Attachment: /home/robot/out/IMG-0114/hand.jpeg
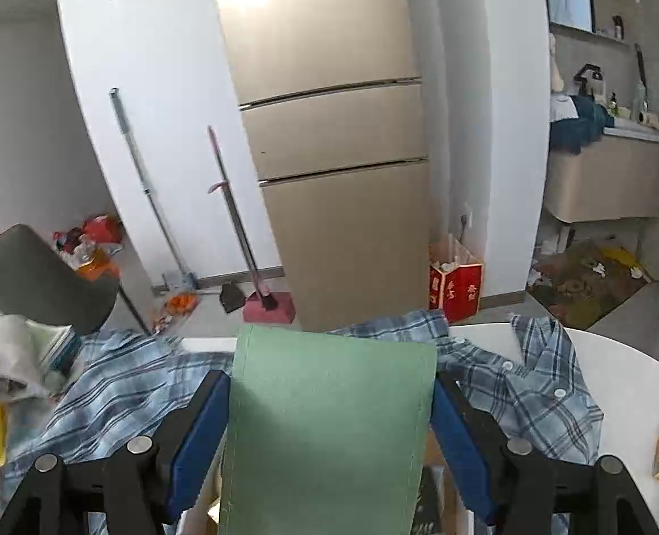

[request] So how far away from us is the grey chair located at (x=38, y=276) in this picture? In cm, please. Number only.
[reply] 75.5
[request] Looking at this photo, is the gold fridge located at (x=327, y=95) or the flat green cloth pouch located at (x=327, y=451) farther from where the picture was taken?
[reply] gold fridge
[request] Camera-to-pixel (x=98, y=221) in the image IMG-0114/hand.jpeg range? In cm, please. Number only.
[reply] 242.8
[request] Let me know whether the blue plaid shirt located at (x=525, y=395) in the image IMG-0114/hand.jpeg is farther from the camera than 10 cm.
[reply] Yes.
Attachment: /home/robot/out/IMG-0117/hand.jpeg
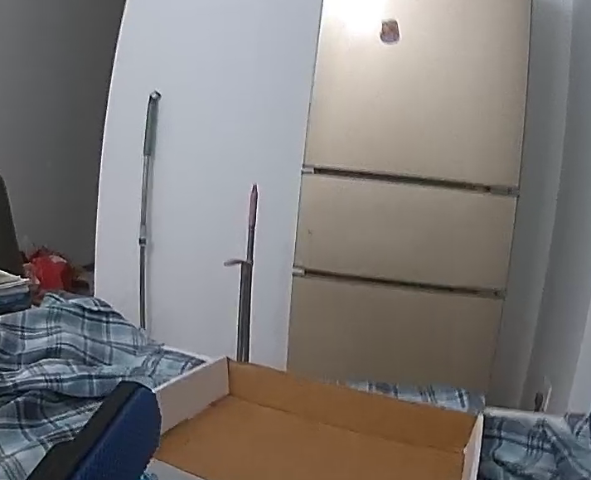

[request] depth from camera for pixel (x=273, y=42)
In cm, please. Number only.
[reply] 170.5
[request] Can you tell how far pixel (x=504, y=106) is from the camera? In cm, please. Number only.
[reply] 109.2
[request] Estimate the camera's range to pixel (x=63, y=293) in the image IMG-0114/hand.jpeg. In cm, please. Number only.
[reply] 85.5
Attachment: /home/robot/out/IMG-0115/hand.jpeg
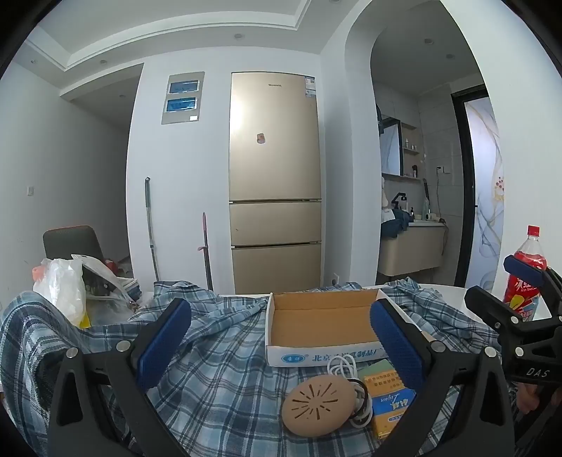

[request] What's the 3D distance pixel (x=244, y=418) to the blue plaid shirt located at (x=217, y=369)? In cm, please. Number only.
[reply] 9.5
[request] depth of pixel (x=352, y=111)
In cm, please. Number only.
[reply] 124.8
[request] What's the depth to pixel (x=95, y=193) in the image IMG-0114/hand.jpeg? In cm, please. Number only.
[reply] 268.7
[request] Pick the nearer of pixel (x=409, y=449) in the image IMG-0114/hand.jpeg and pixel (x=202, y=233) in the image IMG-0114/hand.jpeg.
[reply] pixel (x=409, y=449) in the image IMG-0114/hand.jpeg
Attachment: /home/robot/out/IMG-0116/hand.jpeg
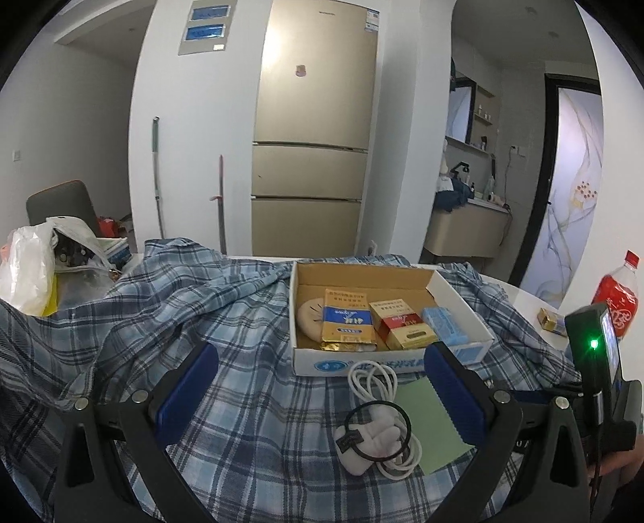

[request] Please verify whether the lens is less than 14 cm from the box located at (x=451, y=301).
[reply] No.
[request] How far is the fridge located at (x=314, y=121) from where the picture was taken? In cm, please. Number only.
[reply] 93.1
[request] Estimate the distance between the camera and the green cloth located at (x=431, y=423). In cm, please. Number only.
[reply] 17.9
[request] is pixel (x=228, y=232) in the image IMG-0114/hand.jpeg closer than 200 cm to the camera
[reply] Yes.
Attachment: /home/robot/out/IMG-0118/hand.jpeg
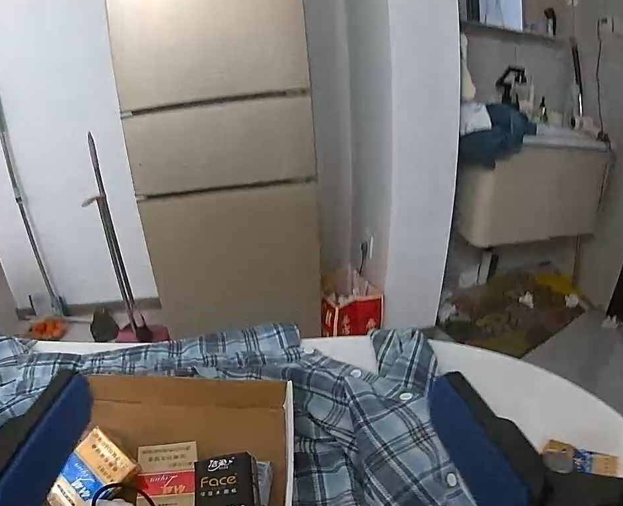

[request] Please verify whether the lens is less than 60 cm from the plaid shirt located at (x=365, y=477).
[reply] Yes.
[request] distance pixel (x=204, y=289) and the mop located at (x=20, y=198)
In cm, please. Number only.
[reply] 100.8
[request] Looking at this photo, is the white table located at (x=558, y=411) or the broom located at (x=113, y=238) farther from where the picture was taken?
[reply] broom
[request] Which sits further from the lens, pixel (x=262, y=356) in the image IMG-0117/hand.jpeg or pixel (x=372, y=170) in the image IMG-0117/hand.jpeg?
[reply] pixel (x=262, y=356) in the image IMG-0117/hand.jpeg
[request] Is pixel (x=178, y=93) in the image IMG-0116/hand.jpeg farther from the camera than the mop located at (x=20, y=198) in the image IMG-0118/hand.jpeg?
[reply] No.
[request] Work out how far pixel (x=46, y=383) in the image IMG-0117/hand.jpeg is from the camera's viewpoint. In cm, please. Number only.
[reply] 39.3
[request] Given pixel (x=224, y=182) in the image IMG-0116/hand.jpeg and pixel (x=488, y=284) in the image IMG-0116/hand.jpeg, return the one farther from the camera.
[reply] pixel (x=224, y=182) in the image IMG-0116/hand.jpeg
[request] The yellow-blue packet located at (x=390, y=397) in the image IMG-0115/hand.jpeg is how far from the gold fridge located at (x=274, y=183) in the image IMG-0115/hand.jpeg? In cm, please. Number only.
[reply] 111.0
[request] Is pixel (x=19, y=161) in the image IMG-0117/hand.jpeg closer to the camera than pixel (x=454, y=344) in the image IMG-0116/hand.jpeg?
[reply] No.
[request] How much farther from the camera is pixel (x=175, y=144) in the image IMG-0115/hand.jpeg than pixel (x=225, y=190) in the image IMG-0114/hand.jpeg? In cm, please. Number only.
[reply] 22.7
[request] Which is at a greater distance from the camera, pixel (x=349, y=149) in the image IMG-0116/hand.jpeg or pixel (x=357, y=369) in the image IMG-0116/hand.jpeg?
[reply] pixel (x=349, y=149) in the image IMG-0116/hand.jpeg
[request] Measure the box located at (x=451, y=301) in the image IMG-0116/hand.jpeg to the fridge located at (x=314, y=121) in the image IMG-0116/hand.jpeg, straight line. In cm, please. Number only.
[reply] 94.2
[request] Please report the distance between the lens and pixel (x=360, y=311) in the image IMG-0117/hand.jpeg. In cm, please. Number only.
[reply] 122.0
